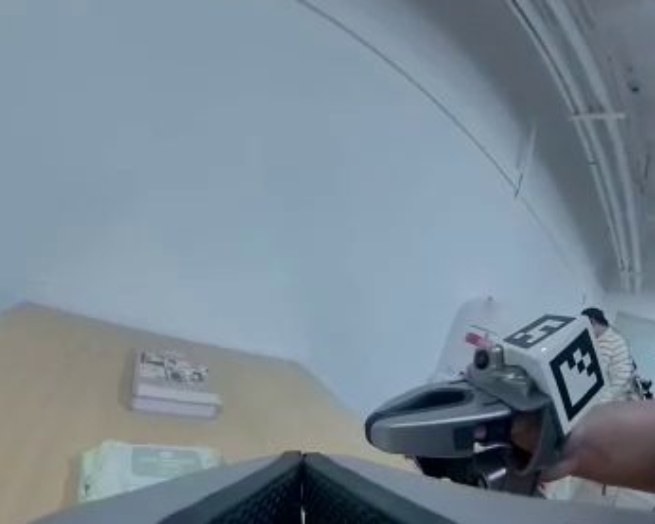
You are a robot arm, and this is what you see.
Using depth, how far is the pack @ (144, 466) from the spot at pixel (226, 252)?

762 millimeters

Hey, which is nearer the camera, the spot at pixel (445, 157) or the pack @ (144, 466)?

the pack @ (144, 466)

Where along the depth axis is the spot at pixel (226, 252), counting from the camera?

931 millimeters

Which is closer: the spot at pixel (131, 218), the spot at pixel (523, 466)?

the spot at pixel (523, 466)

